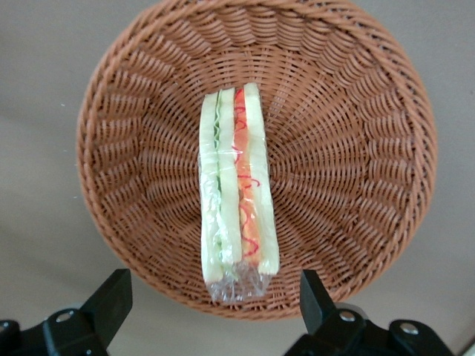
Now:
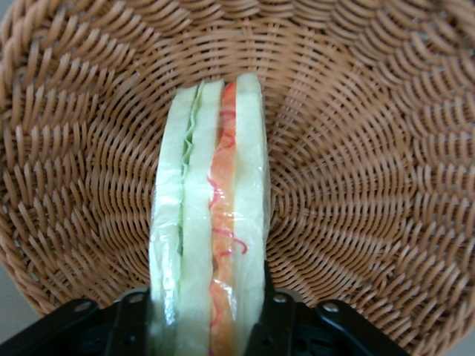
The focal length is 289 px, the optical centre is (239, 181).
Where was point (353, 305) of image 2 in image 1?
[330, 246]
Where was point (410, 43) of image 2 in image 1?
[349, 60]
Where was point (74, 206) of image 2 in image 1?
[131, 176]
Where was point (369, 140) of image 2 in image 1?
[333, 124]
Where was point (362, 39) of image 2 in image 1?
[322, 57]
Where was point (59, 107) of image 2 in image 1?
[126, 107]
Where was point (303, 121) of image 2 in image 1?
[286, 112]
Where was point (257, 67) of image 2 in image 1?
[255, 77]
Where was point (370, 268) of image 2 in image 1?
[341, 217]
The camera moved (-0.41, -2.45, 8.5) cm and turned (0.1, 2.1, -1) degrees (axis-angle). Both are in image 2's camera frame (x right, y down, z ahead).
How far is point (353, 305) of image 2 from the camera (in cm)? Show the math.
Same point in image 1: (330, 246)
Lens distortion: small
Without the rotation = (330, 246) rotated by (-0.1, -2.1, 1) degrees = (317, 247)
Shift in y = 247 − 305 = -58 px
Pixels from centre = 247 − 181 = 66 px
Depth = (focal length × move down − pixels from centre × move ahead) / shift = (289 × (-2.45) − 66 × 8.5) / (-58) = (-708.05 − 561) / (-58) = -1269.05 / (-58) = 21.9 cm
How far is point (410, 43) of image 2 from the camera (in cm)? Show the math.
Same point in image 1: (349, 60)
Lens distortion: small
Without the rotation = (349, 60) rotated by (-0.1, -2.1, 1) degrees = (339, 64)
Shift in x = 339 − 410 = -71 px
Pixels from centre = 339 − 239 = 100 px
Depth = (focal length × move right − pixels from centre × move ahead) / shift = (289 × (-0.41) − 100 × 8.5) / (-71) = (-118.49 − 850) / (-71) = -968.49 / (-71) = 13.6 cm
